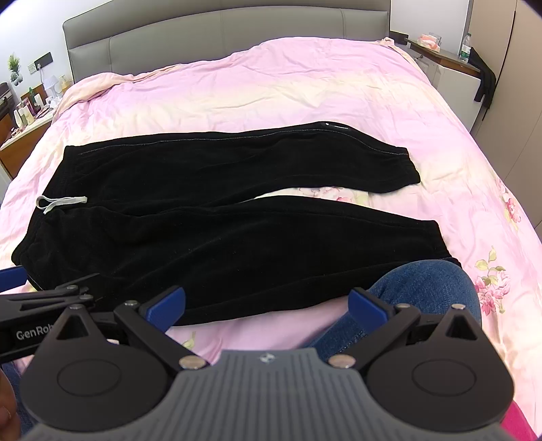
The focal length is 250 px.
[request] Camera distance of the surface at (159, 203)? In millimetres, please. Answer in a sentence.
[reply] The surface at (159, 203) sits 462 millimetres from the camera.
[request] Camera distance of the surface at (343, 198)? In millimetres, please. Answer in a sentence.
[reply] The surface at (343, 198) sits 450 millimetres from the camera.
[request] Camera distance of the surface at (227, 51)? In millimetres, please. Answer in a sentence.
[reply] The surface at (227, 51) sits 1107 millimetres from the camera.
